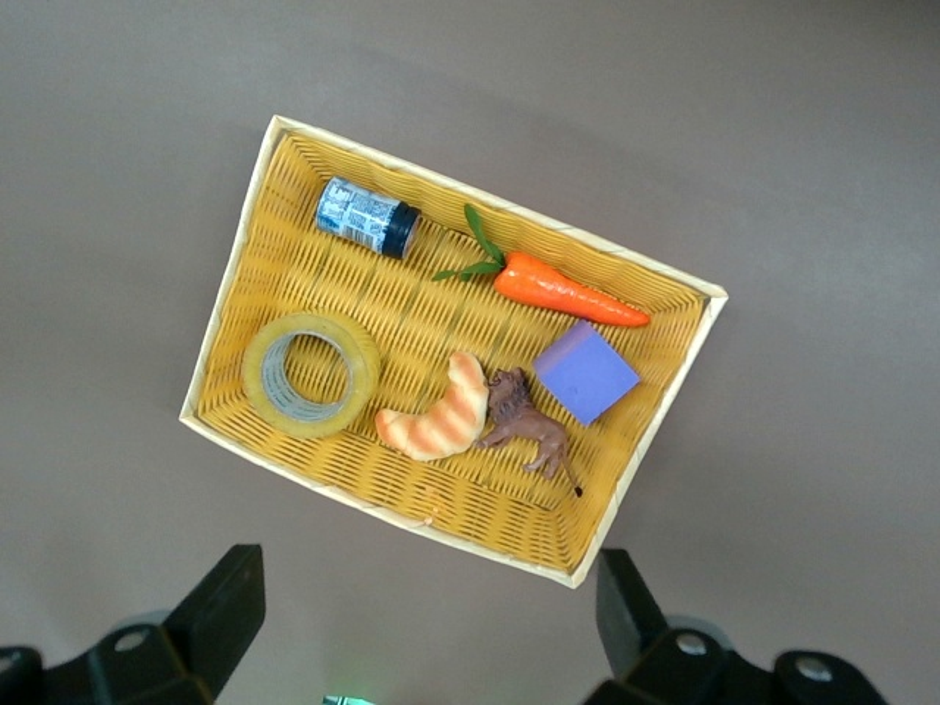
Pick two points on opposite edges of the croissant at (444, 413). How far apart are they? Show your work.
Physical span ~ 10.4 cm
Endpoints: (398, 450), (486, 381)
Span in the image = sqrt((486 - 398)**2 + (450 - 381)**2) = 112 px
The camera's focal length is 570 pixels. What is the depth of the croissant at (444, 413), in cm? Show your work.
Distance = focal length * physical span / span in the image = 570 * 10.4 / 112 = 52.9 cm
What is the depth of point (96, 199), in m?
0.53
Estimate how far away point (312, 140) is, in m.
0.44
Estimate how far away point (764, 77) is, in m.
0.48
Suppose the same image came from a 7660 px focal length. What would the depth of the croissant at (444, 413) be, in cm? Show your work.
Distance = focal length * physical span / span in the image = 7660 * 10.4 / 112 = 711.3 cm
